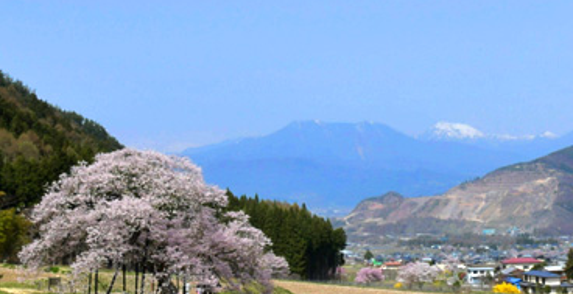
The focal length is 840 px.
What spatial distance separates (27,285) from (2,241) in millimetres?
22409

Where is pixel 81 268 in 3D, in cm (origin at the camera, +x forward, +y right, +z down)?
(3732, -896, 533)

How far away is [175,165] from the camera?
1667 inches

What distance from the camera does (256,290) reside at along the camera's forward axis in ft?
157

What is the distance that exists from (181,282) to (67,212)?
626cm

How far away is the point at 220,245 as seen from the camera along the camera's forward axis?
39.6 meters

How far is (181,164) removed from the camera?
4246 centimetres

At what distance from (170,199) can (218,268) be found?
3.89 m

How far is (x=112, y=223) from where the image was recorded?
37248mm

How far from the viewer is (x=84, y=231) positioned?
1553 inches

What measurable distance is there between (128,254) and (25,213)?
38805 millimetres

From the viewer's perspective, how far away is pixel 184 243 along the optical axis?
125ft

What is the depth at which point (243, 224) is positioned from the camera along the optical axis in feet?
139

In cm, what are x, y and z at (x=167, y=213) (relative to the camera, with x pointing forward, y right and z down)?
(3910, -548, 309)

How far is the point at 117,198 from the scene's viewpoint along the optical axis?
3993cm

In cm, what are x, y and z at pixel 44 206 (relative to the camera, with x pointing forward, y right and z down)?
(4098, -1161, 285)
